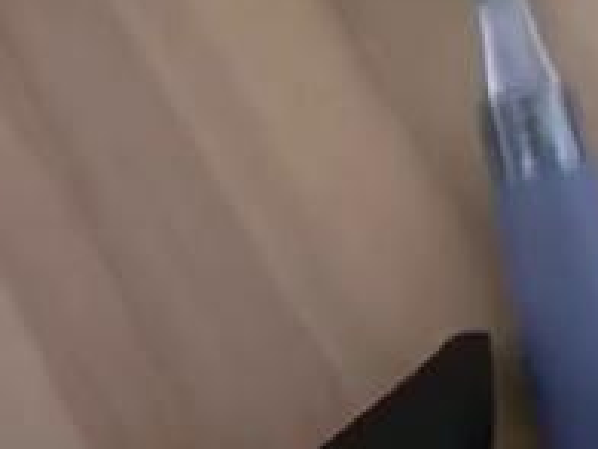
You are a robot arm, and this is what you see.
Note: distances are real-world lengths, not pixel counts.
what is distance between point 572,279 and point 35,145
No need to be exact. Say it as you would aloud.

six centimetres

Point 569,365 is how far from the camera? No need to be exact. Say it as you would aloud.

eleven centimetres

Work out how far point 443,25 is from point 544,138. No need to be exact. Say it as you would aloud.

two centimetres

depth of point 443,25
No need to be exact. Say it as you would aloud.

twelve centimetres

